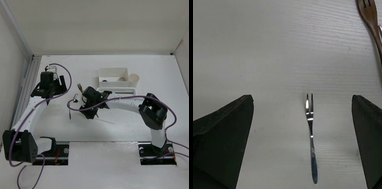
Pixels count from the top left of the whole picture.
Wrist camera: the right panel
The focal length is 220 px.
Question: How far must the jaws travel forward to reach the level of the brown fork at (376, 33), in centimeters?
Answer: 14.4cm

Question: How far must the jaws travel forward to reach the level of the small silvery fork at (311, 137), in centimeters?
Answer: 3.8cm

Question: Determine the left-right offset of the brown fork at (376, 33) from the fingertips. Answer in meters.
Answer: 0.094m right

